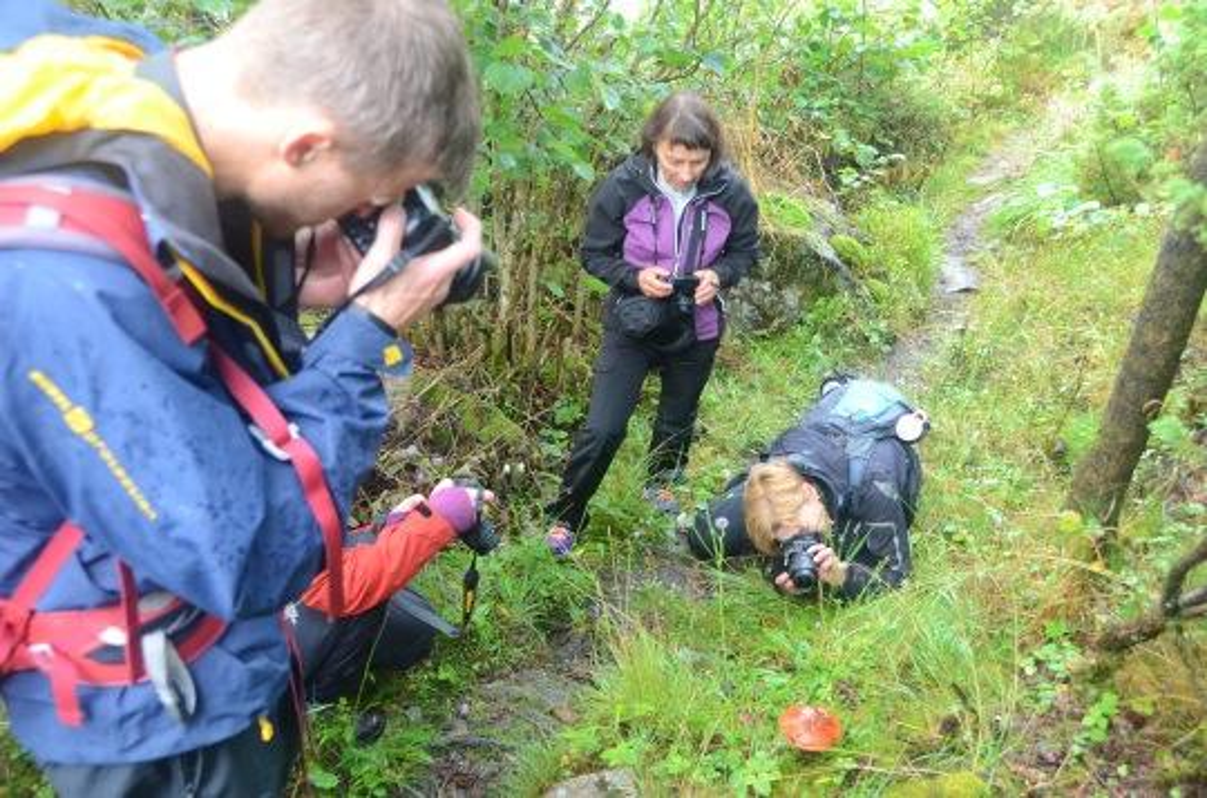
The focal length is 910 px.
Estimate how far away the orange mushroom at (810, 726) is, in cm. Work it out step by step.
Opposite edges: (779, 729), (842, 729)
True span ≈ 17.4 cm
Span in the image = 842 − 779 = 63 px
Depth = focal length × true span / span in the image = 910 × 17.4 / 63 = 251.3 cm
